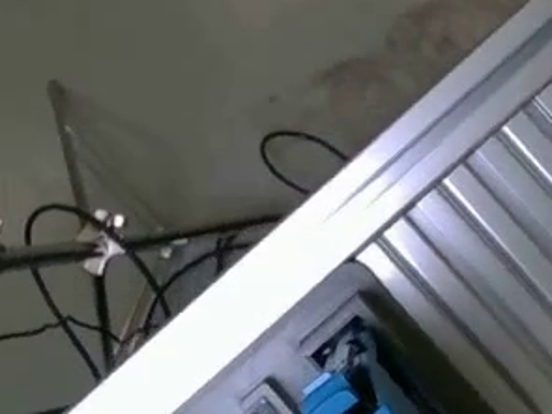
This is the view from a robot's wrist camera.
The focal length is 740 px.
What is the distance between the camera and the surface at x=418, y=128 in centimeters?
36.4 cm

Guess how far the surface at x=547, y=360 is from the lens. Give it in centimeters.
35.4 cm

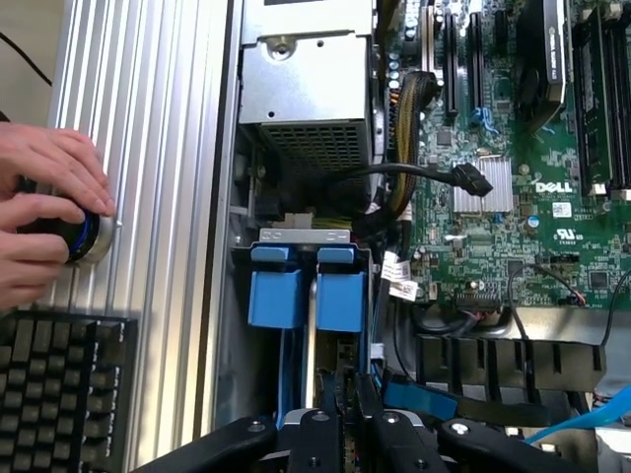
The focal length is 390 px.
What is the distance between the camera and the disk at x=340, y=301 in centimeters?
18.1 cm

Guess how far the surface at x=35, y=304 is from the lens. Give it in centimeters.
38.4 cm

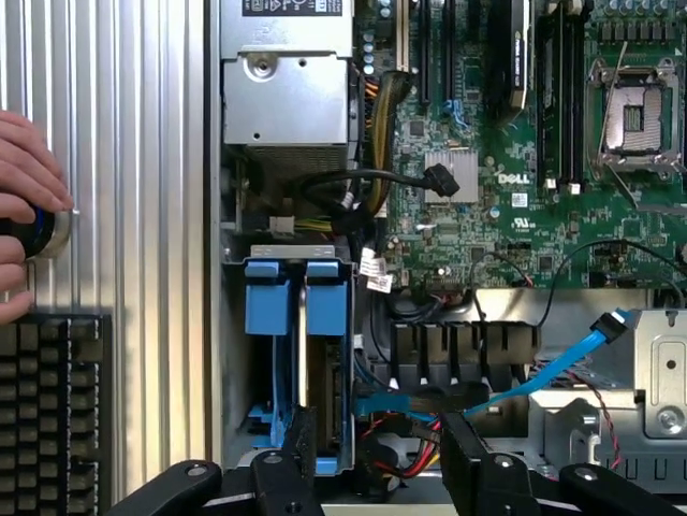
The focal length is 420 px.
What is the distance between the camera and the surface at x=643, y=324 in centimeters?
27.8 cm

Guess how far the disk at x=330, y=371 is from the lens. Give it in centimeters.
23.1 cm

